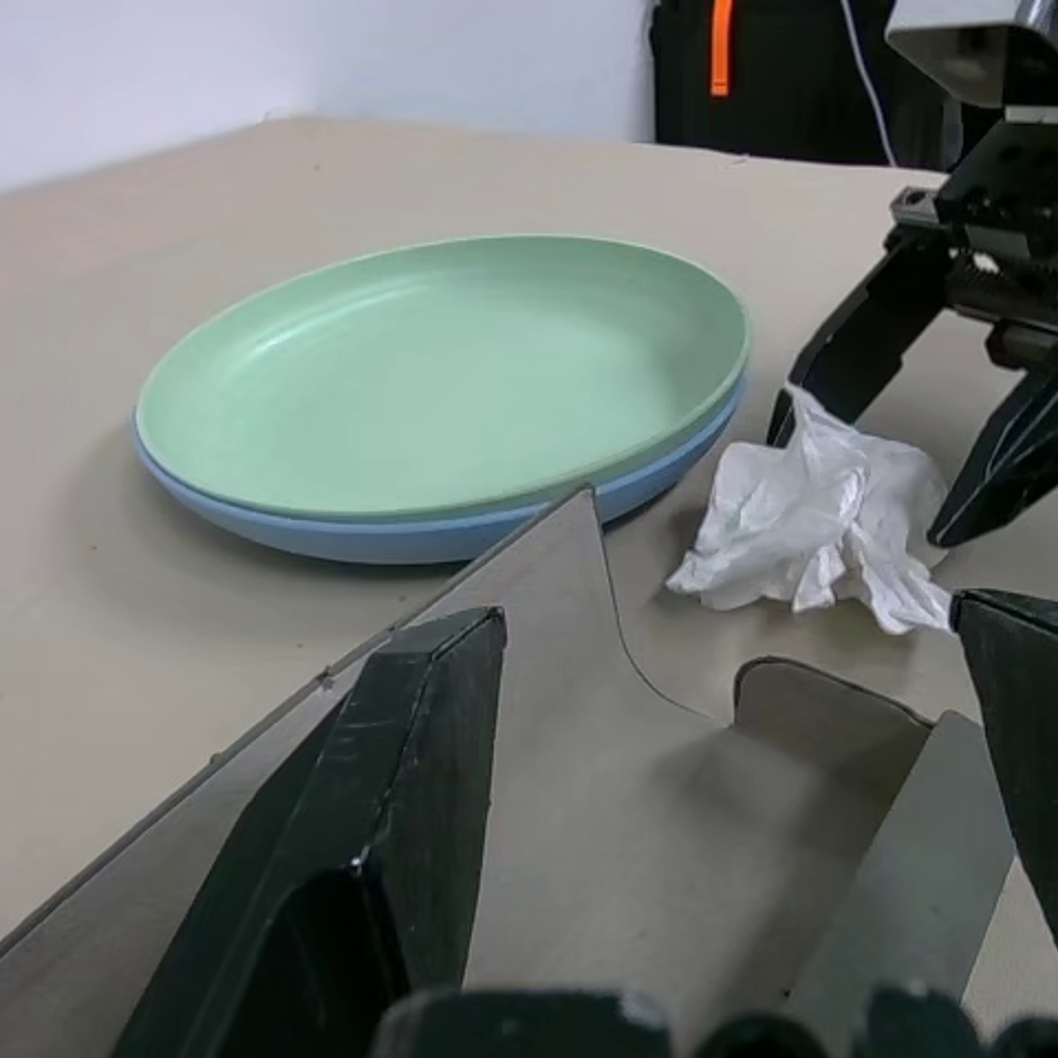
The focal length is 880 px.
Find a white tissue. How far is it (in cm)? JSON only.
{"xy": [816, 523], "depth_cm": 20.6}
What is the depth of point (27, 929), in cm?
9.4
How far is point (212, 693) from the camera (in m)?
0.196
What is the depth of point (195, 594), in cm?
22.5
